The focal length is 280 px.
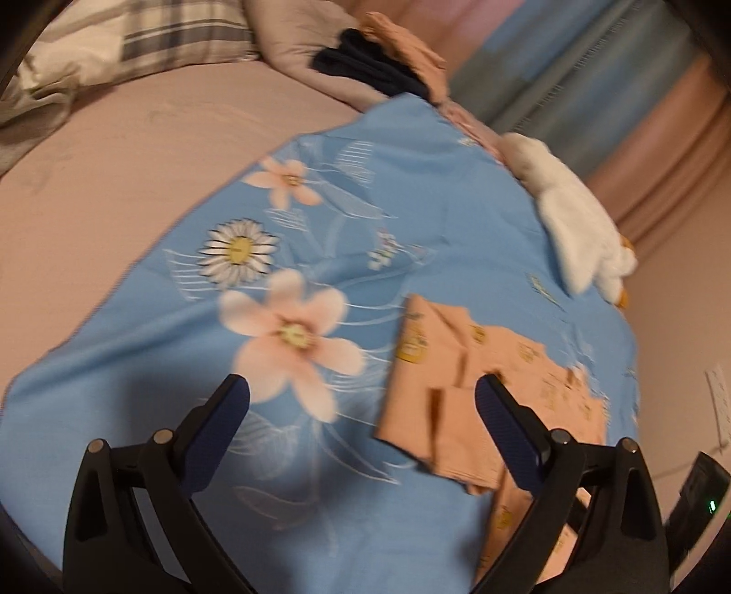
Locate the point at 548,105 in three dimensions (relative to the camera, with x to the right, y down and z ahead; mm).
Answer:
(826, -880, 841)

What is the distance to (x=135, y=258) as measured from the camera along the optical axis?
14.5 centimetres

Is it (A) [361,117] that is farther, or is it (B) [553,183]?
(B) [553,183]

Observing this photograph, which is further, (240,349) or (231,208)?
(231,208)

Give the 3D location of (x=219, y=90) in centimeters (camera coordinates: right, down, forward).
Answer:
(-23.5, -33.5, 31.0)

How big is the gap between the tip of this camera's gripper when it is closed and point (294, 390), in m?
0.060

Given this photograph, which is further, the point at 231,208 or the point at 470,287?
the point at 470,287

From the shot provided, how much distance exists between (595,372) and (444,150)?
0.582 metres

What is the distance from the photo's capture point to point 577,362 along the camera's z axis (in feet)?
1.395

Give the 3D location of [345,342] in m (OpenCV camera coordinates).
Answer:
(-0.015, 0.032, 0.204)

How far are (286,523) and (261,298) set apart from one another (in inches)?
5.45

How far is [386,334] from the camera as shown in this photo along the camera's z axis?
8.99 inches

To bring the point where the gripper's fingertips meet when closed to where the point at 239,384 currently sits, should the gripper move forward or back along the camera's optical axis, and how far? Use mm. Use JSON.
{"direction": "back", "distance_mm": 32}

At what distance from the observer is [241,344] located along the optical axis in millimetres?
161

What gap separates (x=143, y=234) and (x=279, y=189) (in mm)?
139

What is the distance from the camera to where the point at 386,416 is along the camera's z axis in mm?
178

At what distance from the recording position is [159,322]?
0.405 feet

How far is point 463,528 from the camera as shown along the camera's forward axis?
157 millimetres

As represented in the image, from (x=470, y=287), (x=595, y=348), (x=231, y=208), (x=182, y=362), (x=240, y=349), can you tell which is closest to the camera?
(x=182, y=362)

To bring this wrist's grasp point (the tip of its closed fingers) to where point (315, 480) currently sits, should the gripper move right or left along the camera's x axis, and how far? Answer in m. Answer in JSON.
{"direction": "left", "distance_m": 0.029}

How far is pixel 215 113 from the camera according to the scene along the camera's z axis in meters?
0.274

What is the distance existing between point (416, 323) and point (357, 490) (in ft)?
0.467

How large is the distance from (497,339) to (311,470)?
248 mm

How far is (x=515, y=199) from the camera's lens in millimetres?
526

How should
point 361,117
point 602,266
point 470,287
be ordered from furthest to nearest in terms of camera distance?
point 602,266 → point 361,117 → point 470,287

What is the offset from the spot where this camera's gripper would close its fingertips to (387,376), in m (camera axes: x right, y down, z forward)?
(0.016, 0.024, 0.075)

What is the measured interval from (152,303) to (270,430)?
10.8 cm
